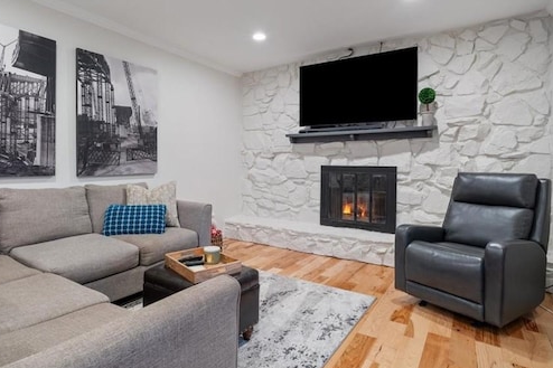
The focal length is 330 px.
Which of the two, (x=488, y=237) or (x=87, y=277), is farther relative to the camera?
(x=488, y=237)

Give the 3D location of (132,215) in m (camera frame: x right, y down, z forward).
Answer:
(-1.25, 0.27, 2.76)

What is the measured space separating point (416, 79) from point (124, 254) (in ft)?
10.8

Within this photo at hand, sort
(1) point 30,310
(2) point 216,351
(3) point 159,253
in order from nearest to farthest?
(2) point 216,351
(1) point 30,310
(3) point 159,253

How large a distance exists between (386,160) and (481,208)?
4.06ft

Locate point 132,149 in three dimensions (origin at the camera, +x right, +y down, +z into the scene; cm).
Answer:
(-149, -36, 328)

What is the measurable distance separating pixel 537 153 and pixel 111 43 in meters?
4.13

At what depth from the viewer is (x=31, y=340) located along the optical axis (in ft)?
3.77

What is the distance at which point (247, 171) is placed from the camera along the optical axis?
490 centimetres

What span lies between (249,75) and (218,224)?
2211mm

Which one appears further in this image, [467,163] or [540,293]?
[467,163]

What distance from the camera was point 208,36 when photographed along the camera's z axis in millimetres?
3400

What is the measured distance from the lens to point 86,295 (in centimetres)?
154

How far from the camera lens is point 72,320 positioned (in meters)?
1.33

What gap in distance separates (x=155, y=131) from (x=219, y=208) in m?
1.51

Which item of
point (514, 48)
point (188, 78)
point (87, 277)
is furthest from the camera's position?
point (188, 78)

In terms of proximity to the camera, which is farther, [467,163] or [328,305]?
[467,163]

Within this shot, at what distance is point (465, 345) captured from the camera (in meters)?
2.09

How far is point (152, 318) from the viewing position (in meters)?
0.84

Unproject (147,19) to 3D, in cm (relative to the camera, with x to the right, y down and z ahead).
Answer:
(-123, -156, 296)

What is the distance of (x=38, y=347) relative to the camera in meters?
1.11

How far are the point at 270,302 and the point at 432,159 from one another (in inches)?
90.6

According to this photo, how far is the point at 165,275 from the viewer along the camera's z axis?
6.22 feet
